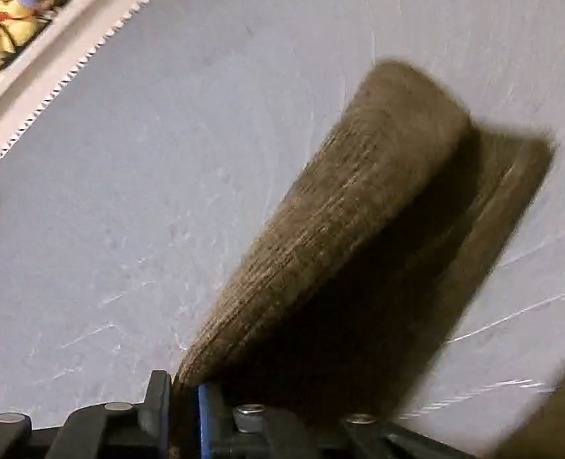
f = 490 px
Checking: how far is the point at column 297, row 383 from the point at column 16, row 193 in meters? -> 0.781
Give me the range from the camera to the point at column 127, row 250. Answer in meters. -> 0.470
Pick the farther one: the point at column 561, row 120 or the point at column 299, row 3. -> point at column 299, row 3
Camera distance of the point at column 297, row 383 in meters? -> 0.256
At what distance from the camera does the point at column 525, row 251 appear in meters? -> 0.249
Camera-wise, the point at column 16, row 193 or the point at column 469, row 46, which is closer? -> point at column 469, row 46
